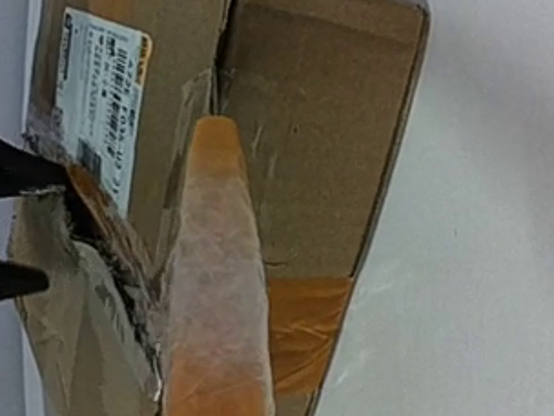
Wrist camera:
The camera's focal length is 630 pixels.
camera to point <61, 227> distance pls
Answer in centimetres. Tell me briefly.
Maybe 30.8 centimetres.
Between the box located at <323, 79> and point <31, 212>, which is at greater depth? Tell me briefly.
The farther one is point <31, 212>.
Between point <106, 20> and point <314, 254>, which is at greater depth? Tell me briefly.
Point <106, 20> is the farther one.
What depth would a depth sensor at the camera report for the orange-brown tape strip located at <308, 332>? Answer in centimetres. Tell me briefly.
Close to 23.4 centimetres.
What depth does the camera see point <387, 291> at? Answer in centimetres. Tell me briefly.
The depth is 22.0 centimetres.
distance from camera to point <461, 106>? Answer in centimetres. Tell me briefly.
It's about 19.1 centimetres away.
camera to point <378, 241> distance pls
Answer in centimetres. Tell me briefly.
It's about 22.4 centimetres away.
